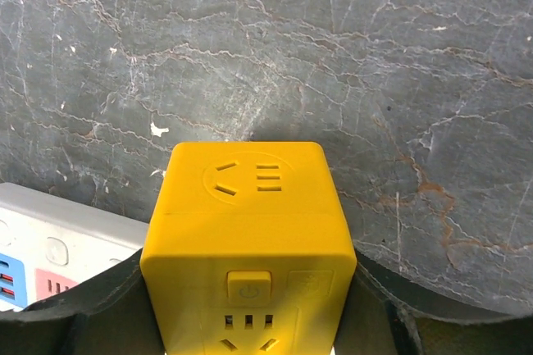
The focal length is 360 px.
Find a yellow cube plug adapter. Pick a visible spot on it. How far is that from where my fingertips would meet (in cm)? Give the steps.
Where the fingertips would meet: at (250, 238), depth: about 15.0 cm
Yellow cube plug adapter: at (248, 255), depth: about 9.2 cm
Ahead = object depth - fingertip depth = 9.2 - 15.0 = -5.8 cm
Right of the fingertips: about 0.0 cm
Down from the fingertips: about -0.2 cm
Straight-line distance = sqrt(ahead^2 + right^2 + down^2) = sqrt((-5.8)^2 + 0.0^2 + (-0.2)^2) = 5.8 cm
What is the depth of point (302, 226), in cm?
10.0
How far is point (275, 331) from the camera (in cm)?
11.1
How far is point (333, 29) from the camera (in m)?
0.14
